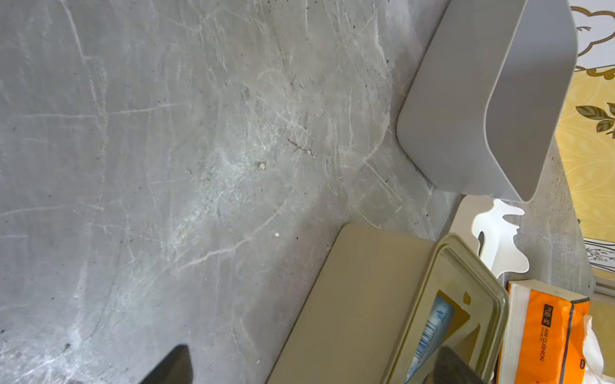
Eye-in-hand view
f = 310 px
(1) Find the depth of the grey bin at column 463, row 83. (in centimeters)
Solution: 25.3 centimetres
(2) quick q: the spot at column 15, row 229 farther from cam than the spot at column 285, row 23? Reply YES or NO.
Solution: NO
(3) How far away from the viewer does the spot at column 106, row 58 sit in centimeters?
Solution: 16.8 centimetres
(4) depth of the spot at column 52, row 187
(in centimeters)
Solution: 16.0 centimetres
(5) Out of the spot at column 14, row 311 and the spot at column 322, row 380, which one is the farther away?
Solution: the spot at column 322, row 380
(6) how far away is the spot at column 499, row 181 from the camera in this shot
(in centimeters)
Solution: 26.4 centimetres
